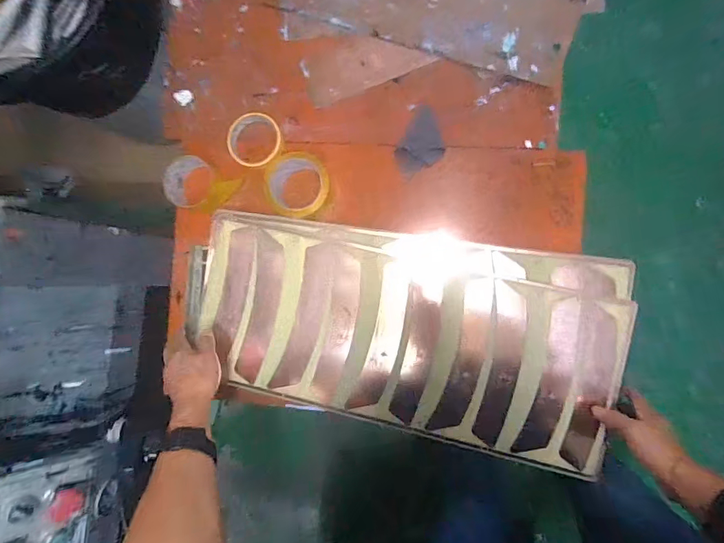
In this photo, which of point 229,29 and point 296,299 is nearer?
point 296,299

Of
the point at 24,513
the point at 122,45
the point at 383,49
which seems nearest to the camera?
the point at 24,513

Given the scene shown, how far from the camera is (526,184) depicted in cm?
66.6

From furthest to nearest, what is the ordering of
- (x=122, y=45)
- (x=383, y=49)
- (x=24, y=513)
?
(x=122, y=45) → (x=383, y=49) → (x=24, y=513)

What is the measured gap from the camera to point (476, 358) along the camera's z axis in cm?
61.0

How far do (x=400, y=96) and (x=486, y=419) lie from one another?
51.1 centimetres

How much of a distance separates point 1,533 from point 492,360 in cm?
66.6

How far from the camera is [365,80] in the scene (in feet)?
2.25

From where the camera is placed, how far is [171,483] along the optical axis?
1.426 ft

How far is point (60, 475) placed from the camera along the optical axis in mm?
559

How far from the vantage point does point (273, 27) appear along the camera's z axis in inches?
27.77

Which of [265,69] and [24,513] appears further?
[265,69]

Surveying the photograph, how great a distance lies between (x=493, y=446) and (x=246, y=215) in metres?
0.50

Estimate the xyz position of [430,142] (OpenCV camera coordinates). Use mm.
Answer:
(105, -198, 651)

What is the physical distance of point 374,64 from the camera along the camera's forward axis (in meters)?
0.68

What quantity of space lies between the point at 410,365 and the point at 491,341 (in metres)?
0.12

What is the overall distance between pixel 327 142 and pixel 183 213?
0.27 metres

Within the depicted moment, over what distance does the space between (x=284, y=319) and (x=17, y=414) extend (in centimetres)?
34.7

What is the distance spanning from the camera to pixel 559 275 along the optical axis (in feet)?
2.00

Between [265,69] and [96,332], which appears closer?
[96,332]

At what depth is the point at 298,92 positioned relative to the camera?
700 mm

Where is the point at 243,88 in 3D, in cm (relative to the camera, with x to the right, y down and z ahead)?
(-19.8, -30.7, 71.3)

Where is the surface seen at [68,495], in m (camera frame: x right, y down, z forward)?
(-0.396, 0.303, 0.565)
